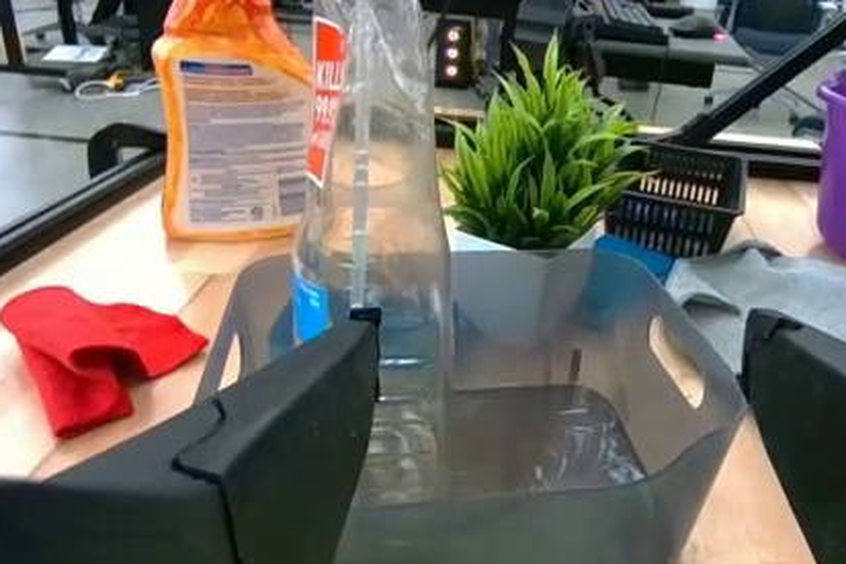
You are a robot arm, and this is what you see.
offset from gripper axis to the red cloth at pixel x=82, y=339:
left: 0.22 metres, down: 0.11 metres
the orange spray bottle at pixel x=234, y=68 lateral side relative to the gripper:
left
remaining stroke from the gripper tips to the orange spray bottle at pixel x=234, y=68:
0.37 metres
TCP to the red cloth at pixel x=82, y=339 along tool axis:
0.18 metres
